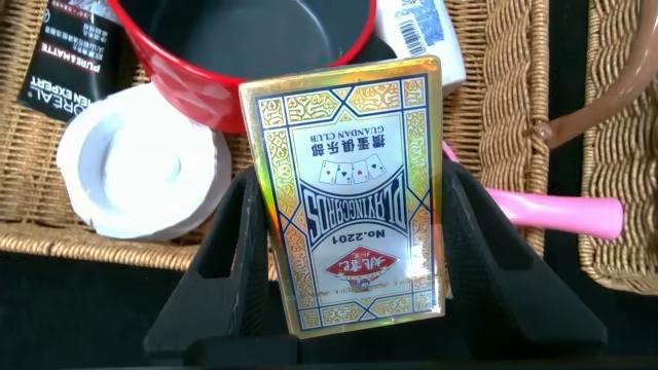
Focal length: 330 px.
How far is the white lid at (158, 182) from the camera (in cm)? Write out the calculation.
Physical size: about 10.4 cm
Endpoints: (73, 121), (206, 217)
Size in the image = sqrt((206 - 73)^2 + (217 - 121)^2) = 164 px
Depth = focal length * physical size / size in the image = 330 * 10.4 / 164 = 20.9 cm
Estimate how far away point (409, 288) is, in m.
0.12
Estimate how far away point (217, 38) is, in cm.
24.3
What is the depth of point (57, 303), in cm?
23.9
